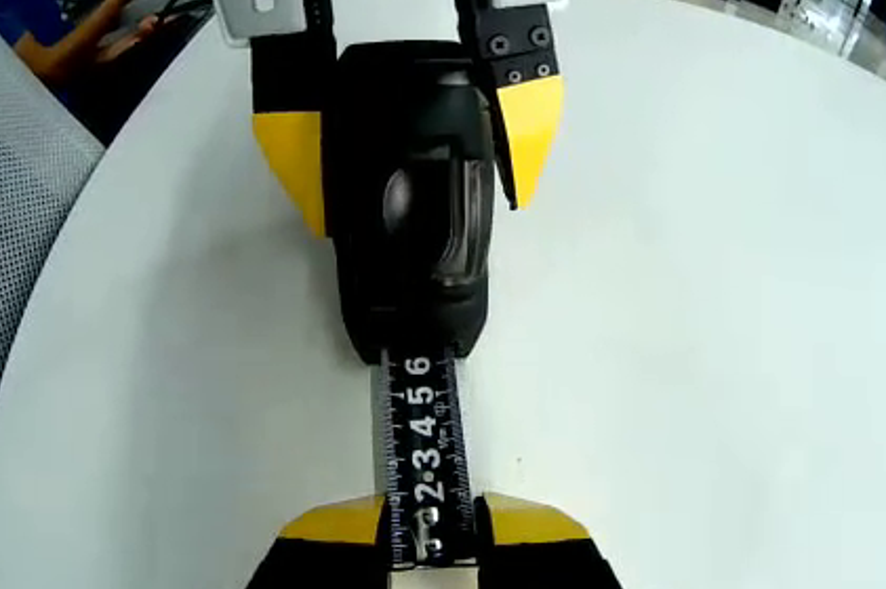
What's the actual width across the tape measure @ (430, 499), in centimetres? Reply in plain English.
Around 2.2 cm, I'd say.
